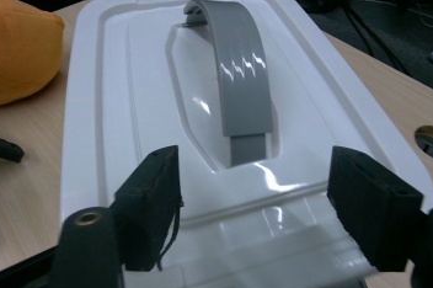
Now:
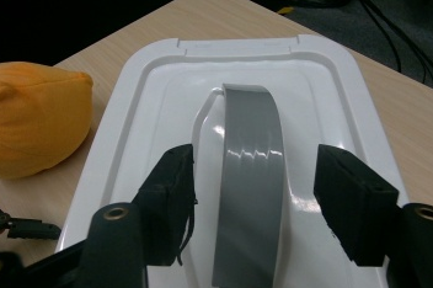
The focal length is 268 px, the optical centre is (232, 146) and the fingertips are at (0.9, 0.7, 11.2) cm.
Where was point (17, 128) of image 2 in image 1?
out of view
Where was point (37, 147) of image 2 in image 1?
[3, 68]
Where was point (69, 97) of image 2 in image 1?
[39, 30]
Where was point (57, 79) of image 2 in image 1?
[27, 12]
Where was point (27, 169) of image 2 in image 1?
out of view
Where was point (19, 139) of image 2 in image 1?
out of view
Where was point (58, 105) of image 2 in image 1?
[27, 34]
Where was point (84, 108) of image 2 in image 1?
[53, 45]
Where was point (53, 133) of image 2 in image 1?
[20, 58]
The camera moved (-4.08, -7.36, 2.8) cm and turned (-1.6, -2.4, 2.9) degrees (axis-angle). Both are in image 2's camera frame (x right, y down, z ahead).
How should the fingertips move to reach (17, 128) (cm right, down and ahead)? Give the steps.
Match in image 1: out of view, so can't triangulate
Depth ≈ 22.4 cm
Right of the camera = (x - centre x) × depth / focal length = (17 - 232) × 22.4 / 268 = -18.0 cm
Down from the camera = (y - centre y) × depth / focal length = (128 - 146) × 22.4 / 268 = -1.5 cm
From the fingertips = (right, down, depth) - fingertips = (-18.0, -1.5, 22.4) - (0.9, 0.7, 11.2) = (-18.9, -2.2, 11.2) cm
Would closing now pinch that exact spot? no
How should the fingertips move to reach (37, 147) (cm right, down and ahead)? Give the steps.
Match in image 1: (3, 68)
Lens distortion: small
Corrected for the turn = (3, 68) rotated by (1.6, 2.4, -2.9) degrees = (16, 74)
Shift in y = 74 - 147 = -73 px
Pixels from centre = 74 - 146 = -72 px
Depth = (focal length × move down - pixels from centre × move ahead) / shift = (268 × (-7.36) - (-72) × 2.8) / (-73) = (-1972.48 - (-201.6)) / (-73) = -1770.88 / (-73) = 24.3 cm
Right of the camera = (x - centre x) × depth / focal length = (37 - 232) × 24.3 / 268 = -17.7 cm
Down from the camera = (y - centre y) × depth / focal length = (147 - 146) × 24.3 / 268 = 0.1 cm
From the fingertips = (right, down, depth) - fingertips = (-17.7, 0.1, 24.3) - (0.9, 0.7, 11.2) = (-18.6, -0.6, 13.1) cm
Would closing now pinch that exact spot? no
